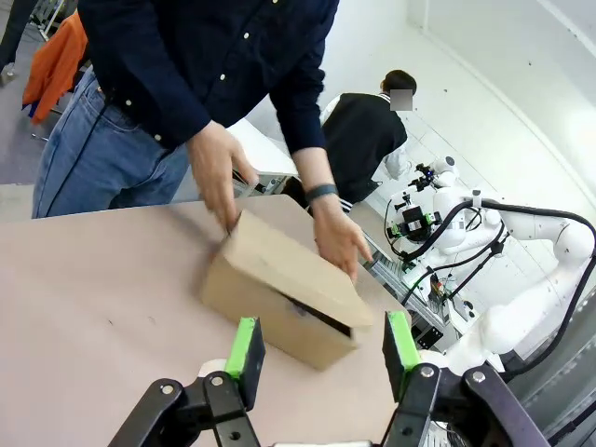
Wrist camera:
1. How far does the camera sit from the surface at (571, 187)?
Maybe 2.63m.
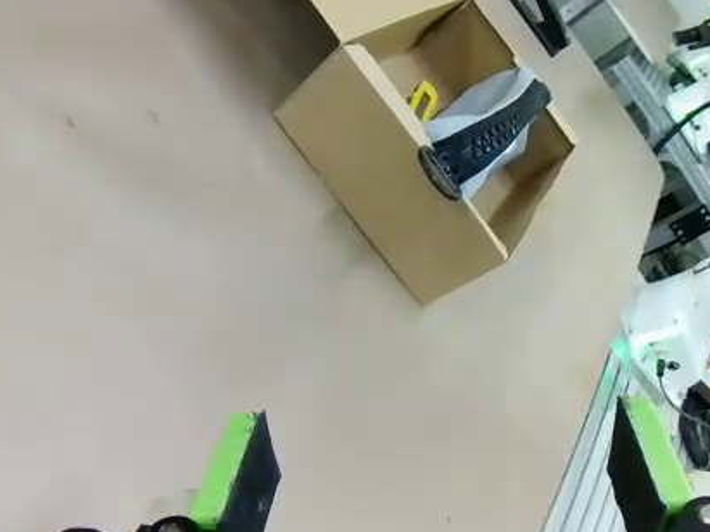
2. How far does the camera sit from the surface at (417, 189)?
Maybe 0.41m.
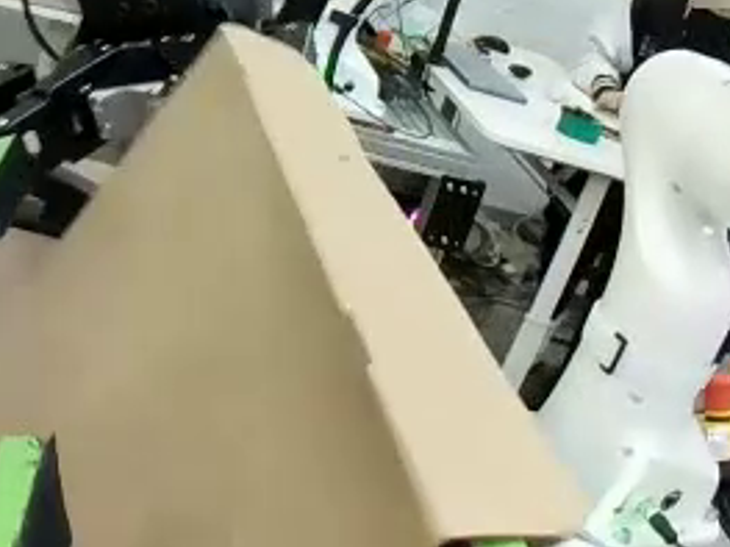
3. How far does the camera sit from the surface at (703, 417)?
Maybe 0.97m.
